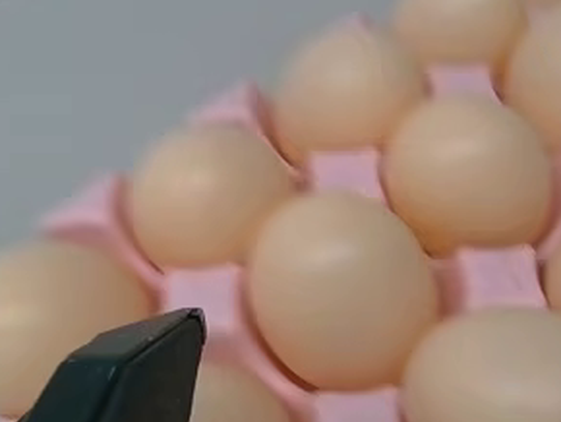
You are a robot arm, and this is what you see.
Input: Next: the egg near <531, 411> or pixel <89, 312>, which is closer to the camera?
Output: The egg near <531, 411> is closer to the camera.
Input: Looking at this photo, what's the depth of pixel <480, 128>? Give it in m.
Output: 0.171 m, roughly.
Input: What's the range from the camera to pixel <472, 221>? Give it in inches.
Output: I'd estimate 6.6 in.
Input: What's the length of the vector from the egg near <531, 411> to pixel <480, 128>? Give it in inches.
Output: Somewhere around 2.8 in.
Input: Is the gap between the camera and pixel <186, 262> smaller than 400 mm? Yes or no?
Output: Yes
